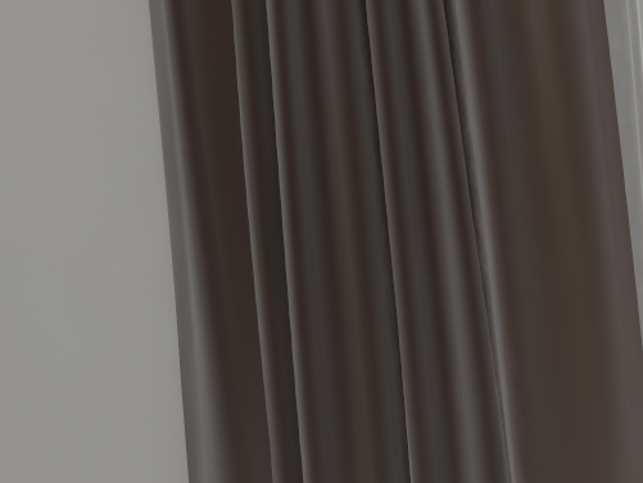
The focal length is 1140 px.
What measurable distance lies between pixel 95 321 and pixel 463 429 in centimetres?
46

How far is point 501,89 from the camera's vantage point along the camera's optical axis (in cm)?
115

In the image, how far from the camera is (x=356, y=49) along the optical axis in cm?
117

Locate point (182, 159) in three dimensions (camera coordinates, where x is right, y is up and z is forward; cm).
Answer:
(-14, 9, 121)

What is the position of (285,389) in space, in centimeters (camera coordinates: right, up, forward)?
(-4, -16, 122)

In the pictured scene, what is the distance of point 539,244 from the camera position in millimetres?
1162

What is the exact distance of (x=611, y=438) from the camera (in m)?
1.17

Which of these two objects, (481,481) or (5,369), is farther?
(5,369)

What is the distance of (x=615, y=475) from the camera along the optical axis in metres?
1.17

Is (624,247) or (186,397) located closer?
(624,247)

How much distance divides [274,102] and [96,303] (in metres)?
0.37

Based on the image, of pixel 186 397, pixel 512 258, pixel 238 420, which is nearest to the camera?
pixel 512 258

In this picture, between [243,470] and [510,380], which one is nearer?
[510,380]

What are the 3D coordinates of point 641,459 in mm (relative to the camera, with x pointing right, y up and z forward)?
(338, -230, 1178)

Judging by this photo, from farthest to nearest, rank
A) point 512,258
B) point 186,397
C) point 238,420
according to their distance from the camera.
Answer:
point 186,397
point 238,420
point 512,258

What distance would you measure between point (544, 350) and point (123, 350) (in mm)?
510

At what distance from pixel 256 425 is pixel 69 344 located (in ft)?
0.90

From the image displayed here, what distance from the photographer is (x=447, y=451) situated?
3.96 ft

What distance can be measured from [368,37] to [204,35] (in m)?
0.17

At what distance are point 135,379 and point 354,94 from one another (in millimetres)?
453

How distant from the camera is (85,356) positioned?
4.53 ft

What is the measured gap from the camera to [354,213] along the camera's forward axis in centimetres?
118

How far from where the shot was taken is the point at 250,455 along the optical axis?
1247 mm
